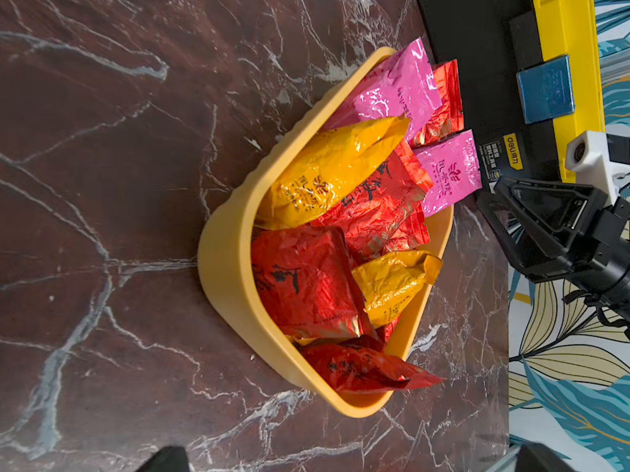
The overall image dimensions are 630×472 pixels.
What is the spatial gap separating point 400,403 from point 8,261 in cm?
33.3

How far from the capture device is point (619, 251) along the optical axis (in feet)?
0.930

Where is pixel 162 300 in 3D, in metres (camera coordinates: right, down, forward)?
(-0.082, 0.034, 0.199)

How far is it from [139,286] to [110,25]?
0.125m

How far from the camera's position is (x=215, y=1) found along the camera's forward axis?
24.5 cm

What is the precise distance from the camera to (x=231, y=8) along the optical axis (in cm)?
25.3

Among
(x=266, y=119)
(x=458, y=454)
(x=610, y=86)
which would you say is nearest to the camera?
(x=266, y=119)

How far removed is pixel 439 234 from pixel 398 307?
0.134 meters

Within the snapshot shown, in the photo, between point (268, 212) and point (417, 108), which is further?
point (417, 108)

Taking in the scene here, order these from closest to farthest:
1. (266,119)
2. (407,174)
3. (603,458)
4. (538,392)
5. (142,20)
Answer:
(142,20) < (407,174) < (266,119) < (603,458) < (538,392)

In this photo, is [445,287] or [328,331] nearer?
[328,331]

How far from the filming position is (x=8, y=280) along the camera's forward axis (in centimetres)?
15.8

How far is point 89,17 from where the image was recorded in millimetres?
191

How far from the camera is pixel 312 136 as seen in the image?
21.3cm

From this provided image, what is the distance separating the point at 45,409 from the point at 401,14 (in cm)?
47.5

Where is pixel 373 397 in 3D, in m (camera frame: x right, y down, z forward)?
(0.040, 0.101, 0.224)

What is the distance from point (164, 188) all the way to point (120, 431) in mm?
119

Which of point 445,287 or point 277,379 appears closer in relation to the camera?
point 277,379

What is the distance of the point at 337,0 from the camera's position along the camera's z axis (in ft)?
1.118

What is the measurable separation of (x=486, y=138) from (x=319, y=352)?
43.9cm

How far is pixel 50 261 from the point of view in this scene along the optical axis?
0.168 meters

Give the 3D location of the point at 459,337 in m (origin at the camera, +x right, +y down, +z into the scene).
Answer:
(0.211, 0.139, 0.484)

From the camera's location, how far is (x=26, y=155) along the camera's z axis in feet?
0.550
